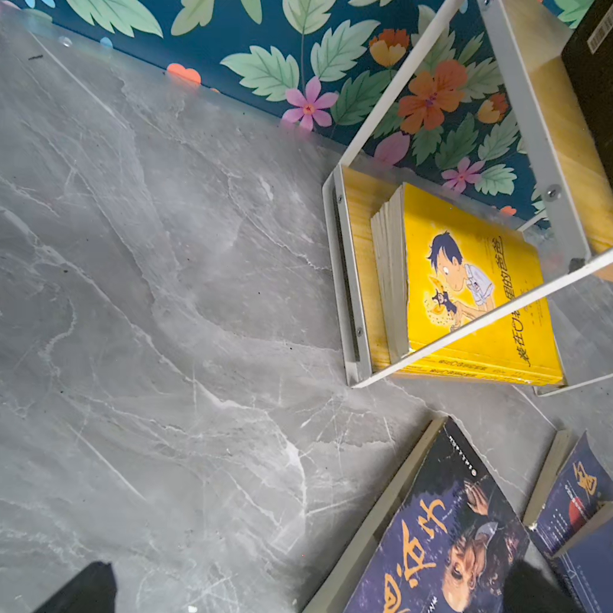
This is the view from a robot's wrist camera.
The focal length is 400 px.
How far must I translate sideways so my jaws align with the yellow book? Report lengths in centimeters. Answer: Measured sideways from the fingers, the position of the yellow book is 14.2 centimetres right.
